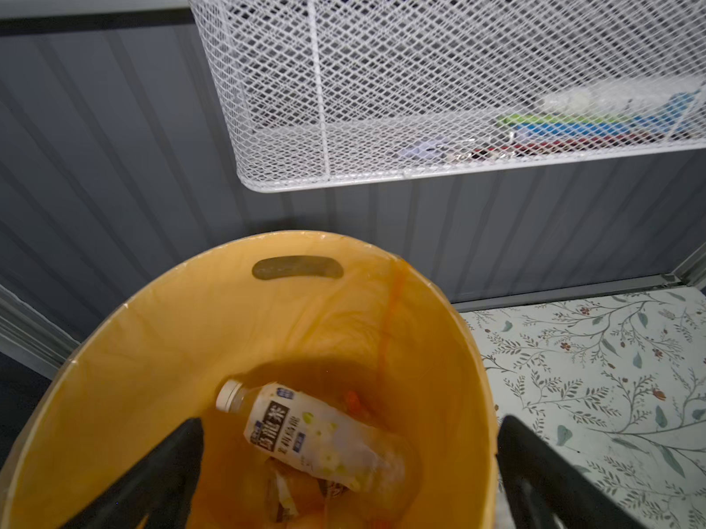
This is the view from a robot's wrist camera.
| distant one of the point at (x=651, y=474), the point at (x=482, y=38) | The point at (x=651, y=474). |
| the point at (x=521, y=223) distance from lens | 469 millimetres. |
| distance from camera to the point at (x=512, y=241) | 495 millimetres. |
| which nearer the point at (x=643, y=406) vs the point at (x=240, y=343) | The point at (x=240, y=343). |
